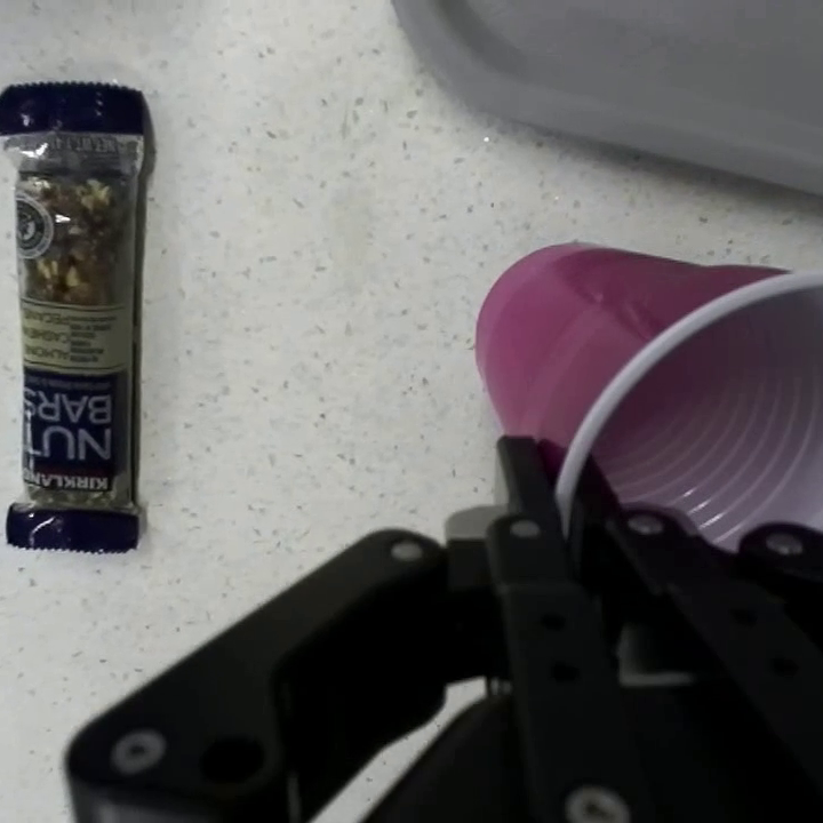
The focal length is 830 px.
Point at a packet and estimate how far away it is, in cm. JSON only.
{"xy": [69, 124], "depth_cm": 25.6}
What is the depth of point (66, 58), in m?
0.258
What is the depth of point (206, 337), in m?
0.293
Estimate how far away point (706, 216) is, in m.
0.280
